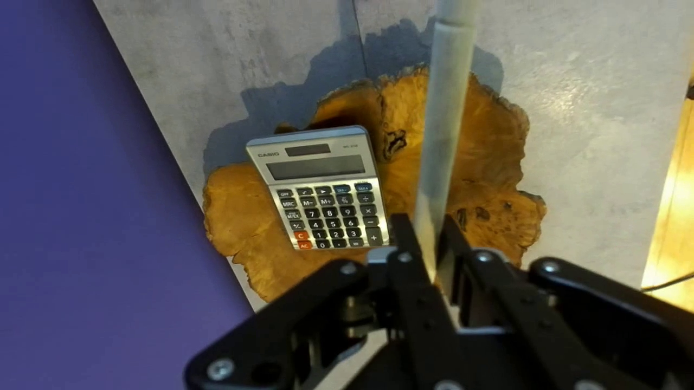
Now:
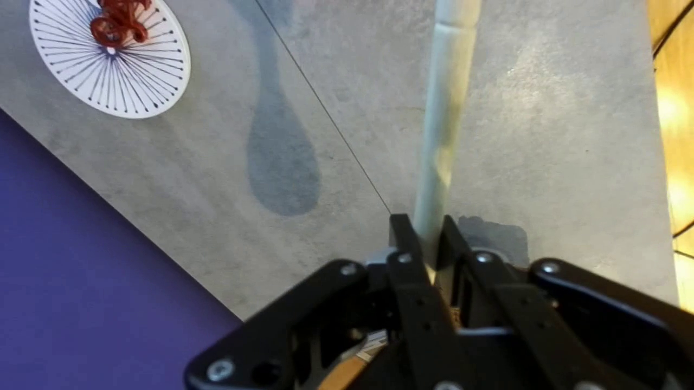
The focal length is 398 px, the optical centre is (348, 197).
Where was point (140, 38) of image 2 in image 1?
out of view
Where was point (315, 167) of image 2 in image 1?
out of view
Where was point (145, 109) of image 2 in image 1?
out of view
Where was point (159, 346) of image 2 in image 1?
[32, 63]
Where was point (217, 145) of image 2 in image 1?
out of view
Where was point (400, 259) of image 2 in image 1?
on the gripper
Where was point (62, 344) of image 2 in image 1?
out of view
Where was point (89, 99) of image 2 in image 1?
out of view
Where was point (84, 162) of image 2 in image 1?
out of view
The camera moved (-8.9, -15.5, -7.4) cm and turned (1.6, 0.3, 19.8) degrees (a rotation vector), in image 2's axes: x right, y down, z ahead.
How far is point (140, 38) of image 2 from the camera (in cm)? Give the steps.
Same point in image 1: out of view, so can't triangulate
Depth ≈ 27.6 cm
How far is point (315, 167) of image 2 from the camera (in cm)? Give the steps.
Same point in image 1: out of view, so can't triangulate
Depth ≈ 34.7 cm
